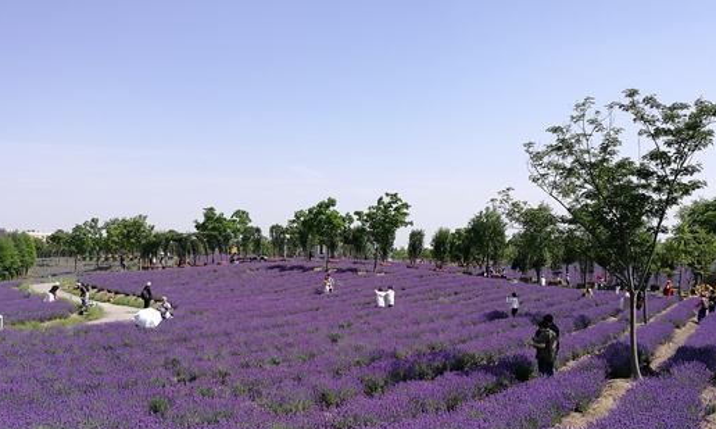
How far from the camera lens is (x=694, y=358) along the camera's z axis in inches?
506

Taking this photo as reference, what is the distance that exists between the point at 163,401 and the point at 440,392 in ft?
13.7

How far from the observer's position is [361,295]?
2783 cm

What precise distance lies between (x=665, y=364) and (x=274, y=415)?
1091cm

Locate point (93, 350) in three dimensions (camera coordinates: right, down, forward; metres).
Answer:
(-6.62, 3.41, 12.82)

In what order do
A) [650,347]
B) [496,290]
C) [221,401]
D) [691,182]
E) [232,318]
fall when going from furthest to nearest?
[496,290], [232,318], [650,347], [691,182], [221,401]

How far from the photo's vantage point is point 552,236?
13.9 m

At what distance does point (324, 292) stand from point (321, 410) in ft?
69.9

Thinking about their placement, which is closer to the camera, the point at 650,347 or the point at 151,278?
the point at 650,347

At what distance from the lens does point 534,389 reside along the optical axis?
867 cm

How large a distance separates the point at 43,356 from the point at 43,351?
87cm

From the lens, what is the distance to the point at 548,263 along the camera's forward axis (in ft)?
189

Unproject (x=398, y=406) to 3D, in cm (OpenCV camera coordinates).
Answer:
(56, 269, 746)

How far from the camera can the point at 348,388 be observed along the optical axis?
881cm

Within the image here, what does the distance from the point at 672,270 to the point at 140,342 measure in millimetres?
35609

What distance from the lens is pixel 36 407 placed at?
7.47m

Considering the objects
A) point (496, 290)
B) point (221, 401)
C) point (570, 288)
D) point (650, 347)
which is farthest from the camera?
point (570, 288)

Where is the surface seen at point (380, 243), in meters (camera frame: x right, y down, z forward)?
(1.83, 2.42, 43.84)

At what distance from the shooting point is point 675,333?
21070 mm

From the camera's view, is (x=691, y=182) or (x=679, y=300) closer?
(x=691, y=182)

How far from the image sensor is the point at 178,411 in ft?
22.6

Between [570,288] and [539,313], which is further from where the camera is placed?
[570,288]

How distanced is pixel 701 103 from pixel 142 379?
12364mm
